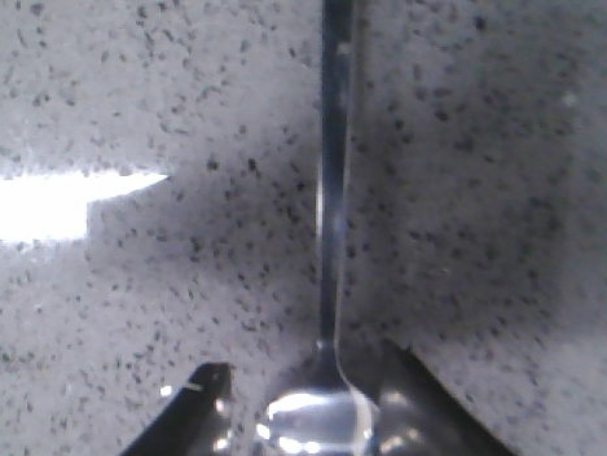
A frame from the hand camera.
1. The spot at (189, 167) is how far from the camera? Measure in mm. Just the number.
145
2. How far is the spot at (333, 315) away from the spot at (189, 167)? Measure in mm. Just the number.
50
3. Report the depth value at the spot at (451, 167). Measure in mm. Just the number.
149
